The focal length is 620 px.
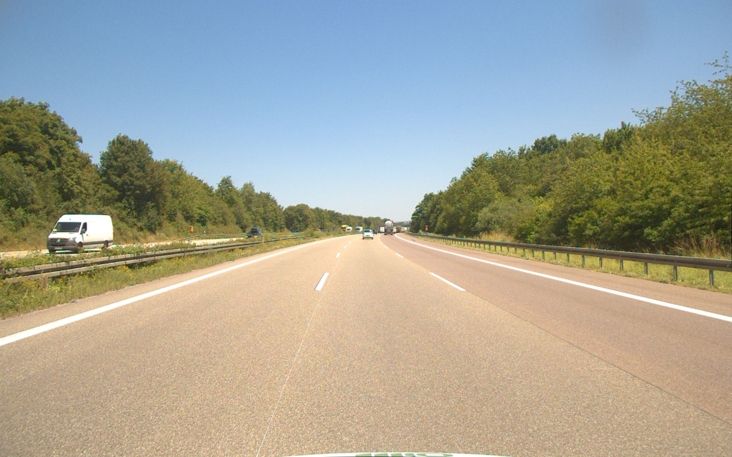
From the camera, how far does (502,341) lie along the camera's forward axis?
8.54m

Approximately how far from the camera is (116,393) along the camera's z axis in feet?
19.2

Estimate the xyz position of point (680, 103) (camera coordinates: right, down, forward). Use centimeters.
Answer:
(1989, -746, 3970)

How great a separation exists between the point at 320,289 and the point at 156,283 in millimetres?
5853

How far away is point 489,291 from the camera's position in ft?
52.0

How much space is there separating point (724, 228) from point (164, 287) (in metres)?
23.2

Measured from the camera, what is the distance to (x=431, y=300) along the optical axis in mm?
13713

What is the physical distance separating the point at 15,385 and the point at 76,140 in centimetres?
7559

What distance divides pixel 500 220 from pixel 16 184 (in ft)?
163

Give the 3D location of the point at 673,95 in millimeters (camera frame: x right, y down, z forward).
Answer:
(20789, -8510, 42417)

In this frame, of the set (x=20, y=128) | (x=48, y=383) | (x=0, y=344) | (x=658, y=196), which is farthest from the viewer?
(x=20, y=128)

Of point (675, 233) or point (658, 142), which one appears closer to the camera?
point (675, 233)

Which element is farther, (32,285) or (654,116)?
(654,116)

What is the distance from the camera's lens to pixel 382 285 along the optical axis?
17.6 metres

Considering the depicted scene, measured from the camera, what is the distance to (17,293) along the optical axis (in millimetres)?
12443

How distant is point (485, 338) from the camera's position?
8.83m

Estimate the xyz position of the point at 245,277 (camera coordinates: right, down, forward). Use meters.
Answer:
(-4.09, 1.64, 19.94)

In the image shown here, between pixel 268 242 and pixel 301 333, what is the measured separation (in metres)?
41.5

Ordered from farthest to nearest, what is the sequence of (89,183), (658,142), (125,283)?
(89,183) → (658,142) → (125,283)

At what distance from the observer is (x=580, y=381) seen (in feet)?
20.9

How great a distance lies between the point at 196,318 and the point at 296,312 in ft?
5.99

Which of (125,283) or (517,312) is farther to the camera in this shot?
(125,283)

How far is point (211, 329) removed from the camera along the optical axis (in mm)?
9682
